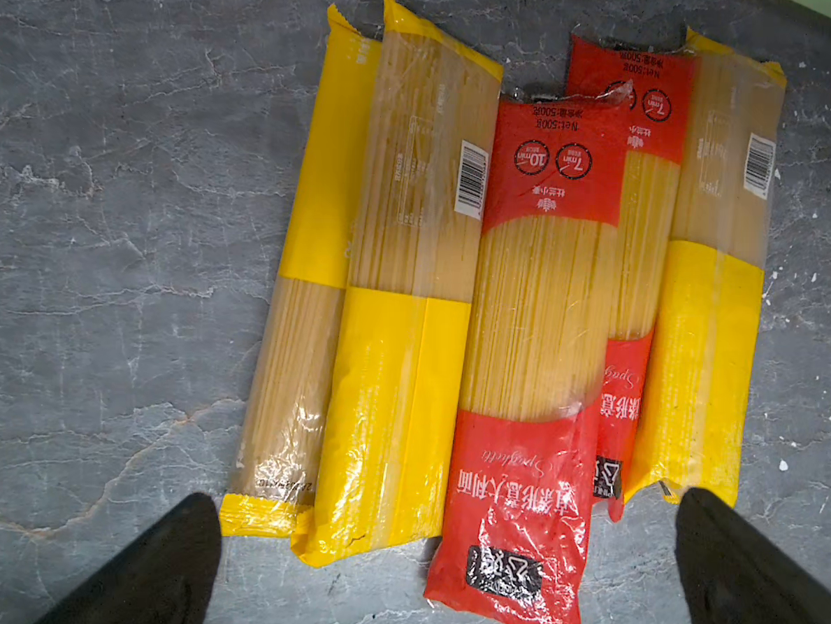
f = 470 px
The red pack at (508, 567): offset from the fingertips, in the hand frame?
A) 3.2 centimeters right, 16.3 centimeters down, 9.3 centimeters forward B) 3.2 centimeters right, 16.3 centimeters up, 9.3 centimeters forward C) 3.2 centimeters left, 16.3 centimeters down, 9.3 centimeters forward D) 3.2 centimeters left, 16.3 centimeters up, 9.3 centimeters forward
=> A)
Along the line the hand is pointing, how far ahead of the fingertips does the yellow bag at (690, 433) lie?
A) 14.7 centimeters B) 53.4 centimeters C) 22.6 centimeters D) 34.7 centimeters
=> A)
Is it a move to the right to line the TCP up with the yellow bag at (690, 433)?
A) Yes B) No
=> A)
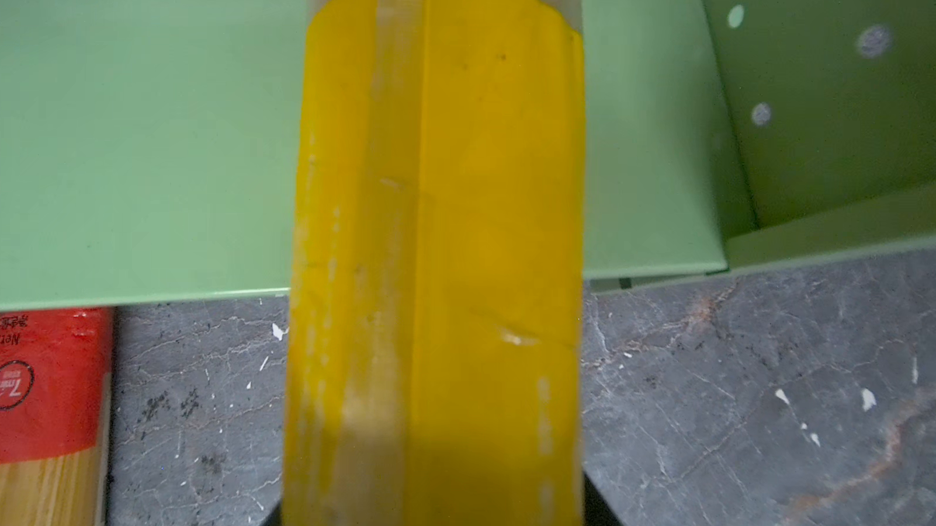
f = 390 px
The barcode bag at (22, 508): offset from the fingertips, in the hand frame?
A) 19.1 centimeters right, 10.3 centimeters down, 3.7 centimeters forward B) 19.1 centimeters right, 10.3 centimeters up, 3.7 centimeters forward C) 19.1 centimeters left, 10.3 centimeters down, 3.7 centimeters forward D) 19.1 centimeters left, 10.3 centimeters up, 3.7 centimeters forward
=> C)
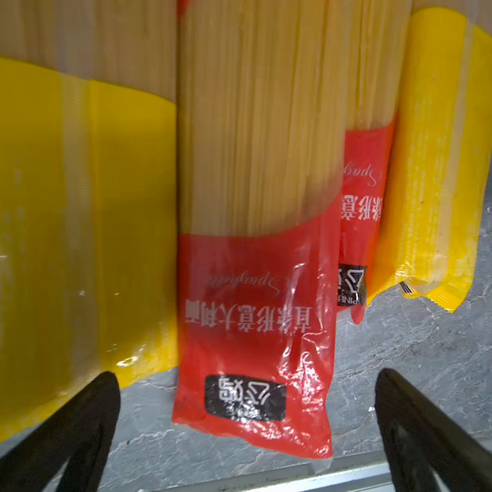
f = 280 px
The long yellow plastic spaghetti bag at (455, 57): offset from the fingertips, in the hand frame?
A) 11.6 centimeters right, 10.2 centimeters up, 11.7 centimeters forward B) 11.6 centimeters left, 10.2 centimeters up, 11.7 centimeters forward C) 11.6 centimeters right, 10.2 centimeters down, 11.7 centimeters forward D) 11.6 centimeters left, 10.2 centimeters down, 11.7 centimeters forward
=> A)
